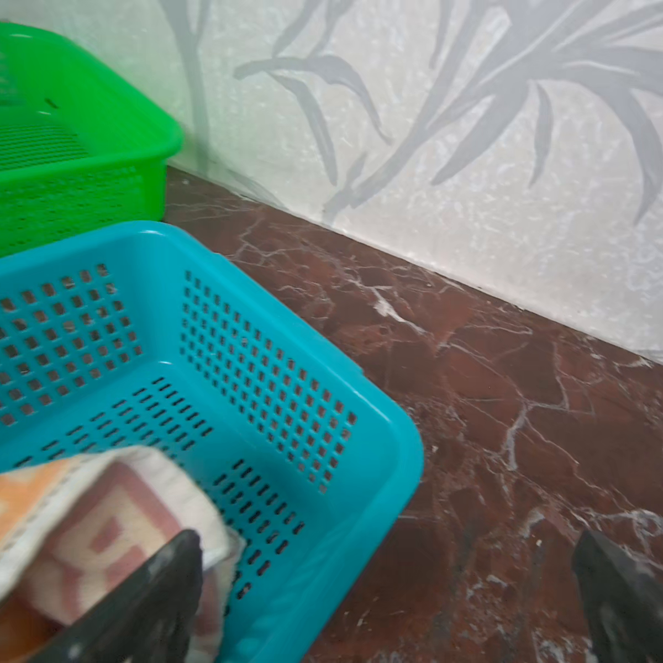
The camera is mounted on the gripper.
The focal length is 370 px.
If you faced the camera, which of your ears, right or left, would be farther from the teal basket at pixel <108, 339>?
Left
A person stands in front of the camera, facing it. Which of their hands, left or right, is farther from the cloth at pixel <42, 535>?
Left
